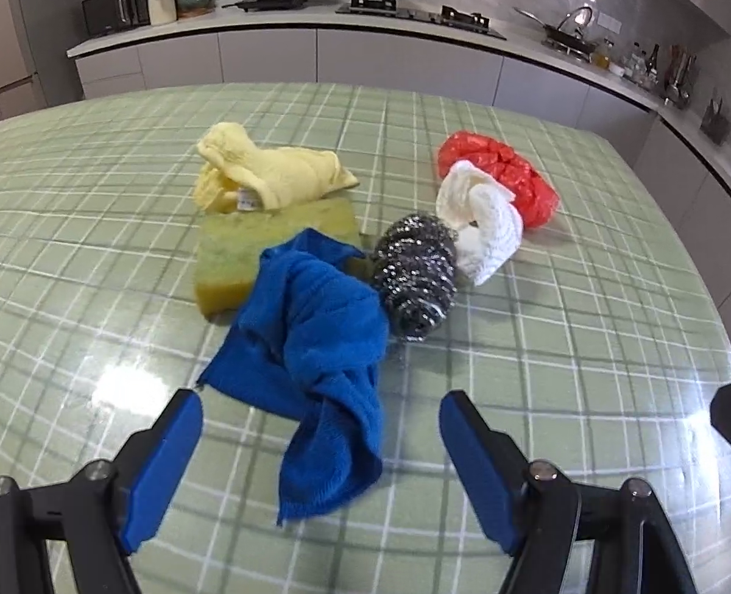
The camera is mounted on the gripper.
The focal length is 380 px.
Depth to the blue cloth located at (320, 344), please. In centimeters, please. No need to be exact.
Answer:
15 cm from the camera.
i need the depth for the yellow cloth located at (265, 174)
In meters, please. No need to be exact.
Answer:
Approximately 0.22 m.
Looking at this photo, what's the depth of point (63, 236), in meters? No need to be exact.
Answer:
0.23 m.
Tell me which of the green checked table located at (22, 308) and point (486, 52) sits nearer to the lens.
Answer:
The green checked table located at (22, 308) is closer to the camera.
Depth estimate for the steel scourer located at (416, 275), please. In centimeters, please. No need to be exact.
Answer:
The camera is 19 cm from the steel scourer located at (416, 275).
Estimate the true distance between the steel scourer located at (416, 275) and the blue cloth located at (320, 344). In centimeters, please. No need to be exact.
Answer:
It's about 6 cm.
